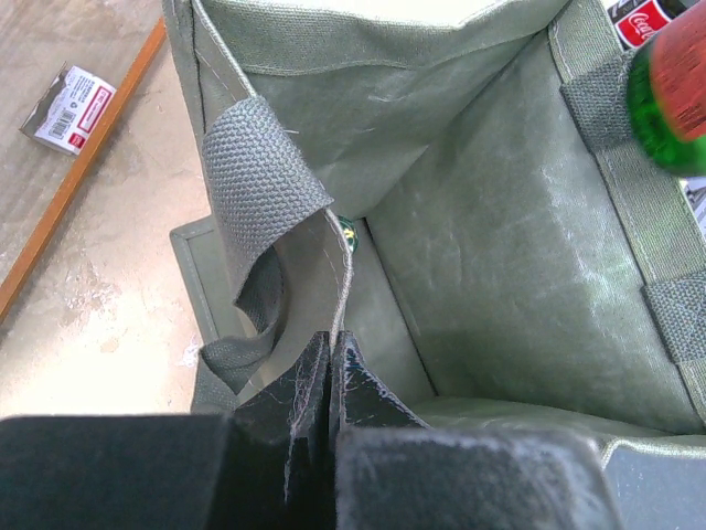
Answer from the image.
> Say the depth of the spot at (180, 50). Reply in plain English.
Looks like 13.9 cm.
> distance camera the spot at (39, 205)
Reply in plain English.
Estimated at 33.9 cm.
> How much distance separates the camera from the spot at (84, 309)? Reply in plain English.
Depth: 34.2 cm.
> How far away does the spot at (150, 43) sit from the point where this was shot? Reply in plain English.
37.7 cm.
